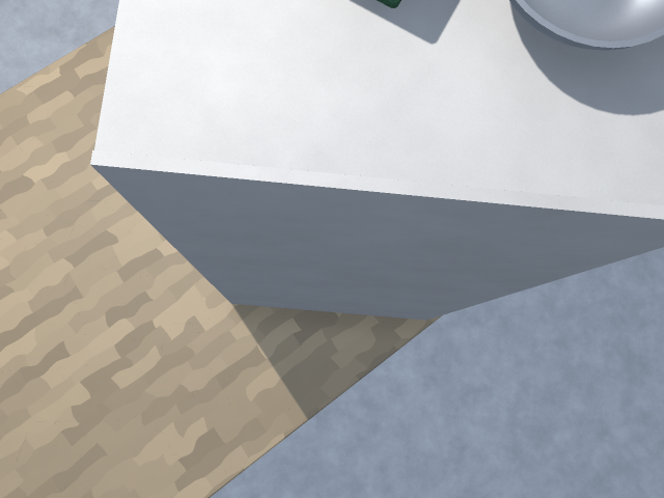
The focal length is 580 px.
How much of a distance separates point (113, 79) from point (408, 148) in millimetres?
132

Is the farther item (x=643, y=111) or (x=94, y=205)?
(x=94, y=205)

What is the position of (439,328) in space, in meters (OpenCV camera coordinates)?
(0.311, 0.230, 1.675)

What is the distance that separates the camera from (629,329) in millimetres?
1714

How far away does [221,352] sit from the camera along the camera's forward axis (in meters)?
0.808

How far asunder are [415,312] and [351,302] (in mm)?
106

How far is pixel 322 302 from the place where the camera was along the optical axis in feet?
2.330

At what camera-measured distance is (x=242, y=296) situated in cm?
71.1

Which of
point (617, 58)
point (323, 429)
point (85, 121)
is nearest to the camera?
point (617, 58)

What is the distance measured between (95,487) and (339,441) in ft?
3.023

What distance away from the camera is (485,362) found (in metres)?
1.665

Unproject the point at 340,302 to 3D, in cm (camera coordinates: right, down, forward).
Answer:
(1.1, 6.4, 69.4)

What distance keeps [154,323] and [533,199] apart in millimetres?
662

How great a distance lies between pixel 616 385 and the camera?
1.679 m

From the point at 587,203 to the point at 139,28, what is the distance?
21.3cm

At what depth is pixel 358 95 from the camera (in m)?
0.258

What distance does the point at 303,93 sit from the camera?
256 mm

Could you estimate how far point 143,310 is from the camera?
0.812 m

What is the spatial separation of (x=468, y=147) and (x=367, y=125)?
0.046 meters

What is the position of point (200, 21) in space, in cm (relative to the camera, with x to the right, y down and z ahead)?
(-5.9, -10.2, 26.0)

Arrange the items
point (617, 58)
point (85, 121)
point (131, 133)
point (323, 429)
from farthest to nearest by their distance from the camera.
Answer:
point (323, 429), point (85, 121), point (617, 58), point (131, 133)
